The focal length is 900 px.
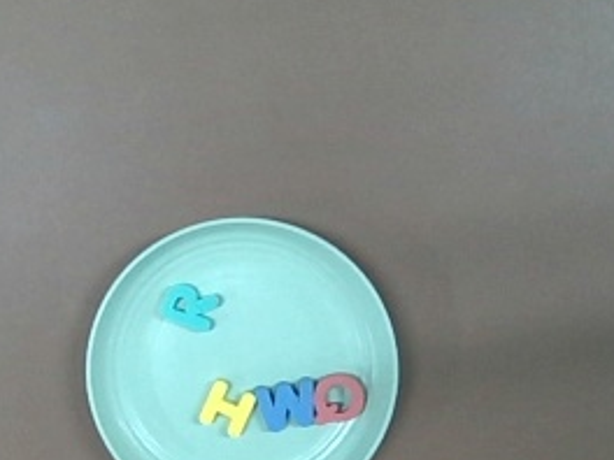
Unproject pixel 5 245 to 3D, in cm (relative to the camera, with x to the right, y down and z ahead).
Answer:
(-20.0, 0.9, 58.0)

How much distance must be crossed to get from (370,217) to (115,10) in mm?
212

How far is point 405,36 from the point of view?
59.7 centimetres

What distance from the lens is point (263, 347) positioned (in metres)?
0.594

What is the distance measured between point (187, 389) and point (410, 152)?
0.212m

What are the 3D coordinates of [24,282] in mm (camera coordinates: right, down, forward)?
(-188, 34, 582)

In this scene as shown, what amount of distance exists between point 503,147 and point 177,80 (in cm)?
21.3

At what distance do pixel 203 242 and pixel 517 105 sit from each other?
0.716 feet

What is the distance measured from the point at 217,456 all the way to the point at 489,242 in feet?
0.746

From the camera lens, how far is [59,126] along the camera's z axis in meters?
0.581

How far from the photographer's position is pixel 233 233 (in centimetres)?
58.2

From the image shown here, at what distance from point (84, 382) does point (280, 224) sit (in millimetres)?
169

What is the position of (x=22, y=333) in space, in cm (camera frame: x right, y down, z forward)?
(-19.1, 6.9, 58.3)

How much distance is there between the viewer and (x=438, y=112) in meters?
0.601

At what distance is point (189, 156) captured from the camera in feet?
1.930

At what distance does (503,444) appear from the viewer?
613 millimetres

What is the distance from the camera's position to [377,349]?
1.930ft

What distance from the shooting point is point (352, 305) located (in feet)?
1.941
